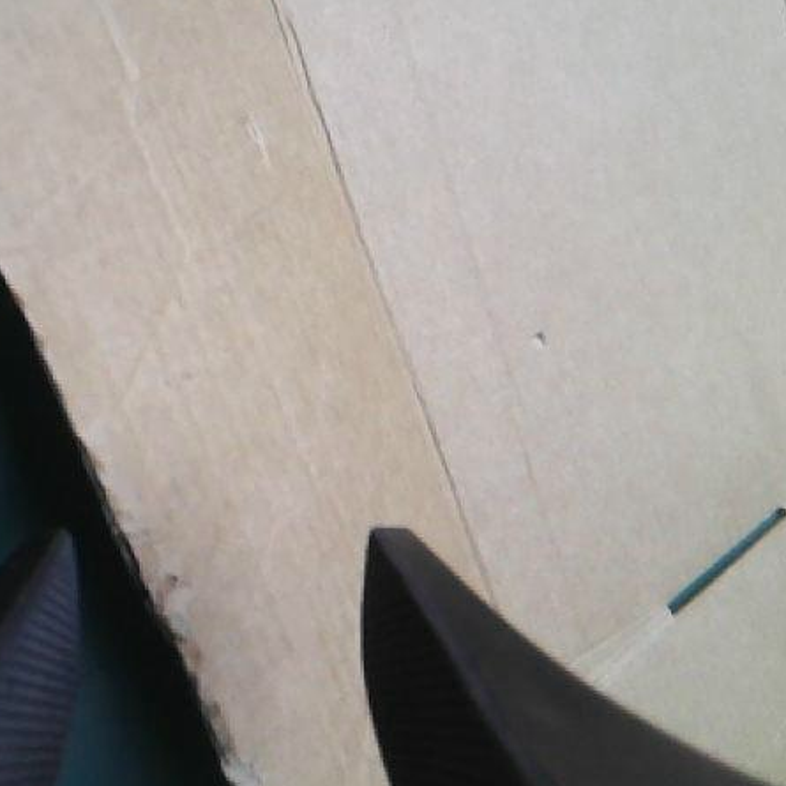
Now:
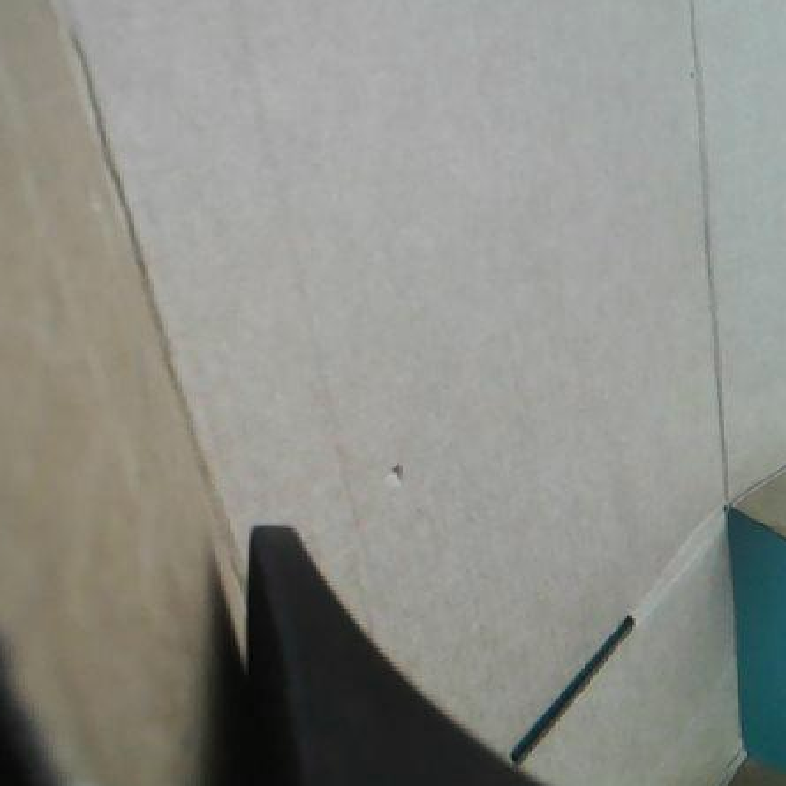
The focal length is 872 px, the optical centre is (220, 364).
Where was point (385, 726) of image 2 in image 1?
on the gripper
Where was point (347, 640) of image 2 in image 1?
on the gripper
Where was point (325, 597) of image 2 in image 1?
on the gripper
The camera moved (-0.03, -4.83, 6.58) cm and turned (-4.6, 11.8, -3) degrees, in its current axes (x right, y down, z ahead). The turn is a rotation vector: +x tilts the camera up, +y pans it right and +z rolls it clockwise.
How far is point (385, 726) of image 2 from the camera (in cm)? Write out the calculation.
Match in image 1: it moves with the camera, so can't triangulate
Depth ≈ 7.2 cm
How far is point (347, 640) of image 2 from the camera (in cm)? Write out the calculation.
Match in image 1: it moves with the camera, so can't triangulate
Depth ≈ 8.7 cm
